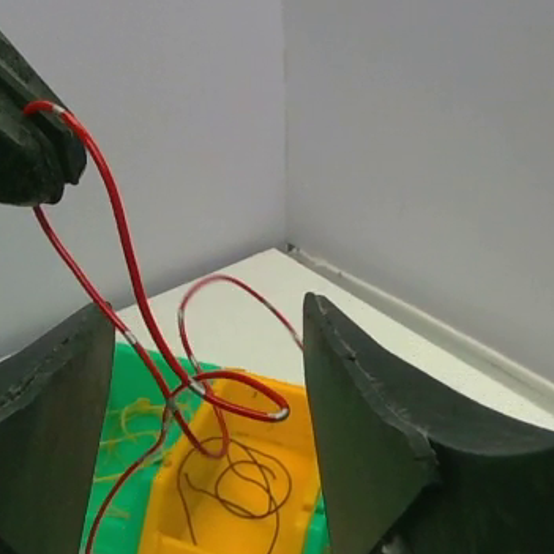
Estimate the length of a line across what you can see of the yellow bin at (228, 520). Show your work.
Actual size ≈ 11.8 cm
Edges: (160, 469), (313, 507)
Size in pixels = √((313 − 160)² + (507 − 469)²) = 158 px
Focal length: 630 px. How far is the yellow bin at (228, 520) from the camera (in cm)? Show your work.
Distance from the camera = focal length × actual size ÷ size in pixels = 630 × 11.8 ÷ 158 = 47.1 cm
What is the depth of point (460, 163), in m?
0.669
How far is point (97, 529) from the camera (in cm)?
48.0
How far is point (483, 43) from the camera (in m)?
0.599
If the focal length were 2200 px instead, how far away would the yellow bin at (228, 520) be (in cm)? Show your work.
Distance from the camera = focal length × actual size ÷ size in pixels = 2200 × 11.8 ÷ 158 = 164.3 cm
